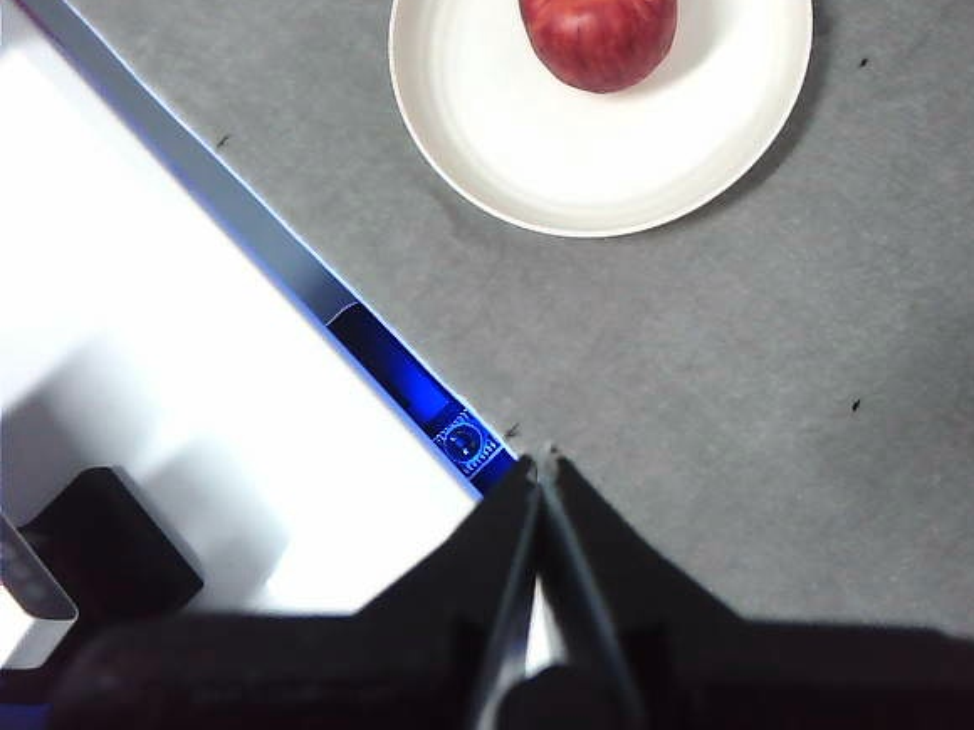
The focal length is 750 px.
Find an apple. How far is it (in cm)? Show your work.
Pixel: (598, 7)
Opposite edges: (521, 8), (675, 8)
Size in pixels = 675 - 521 = 154 px
Actual size ≈ 6.6 cm
Distance from the camera = focal length * actual size / size in pixels = 750 * 6.6 / 154 = 32.1 cm
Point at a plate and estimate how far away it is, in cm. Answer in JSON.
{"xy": [561, 160], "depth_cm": 37.6}
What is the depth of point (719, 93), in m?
0.37
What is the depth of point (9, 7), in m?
0.42
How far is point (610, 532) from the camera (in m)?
0.10
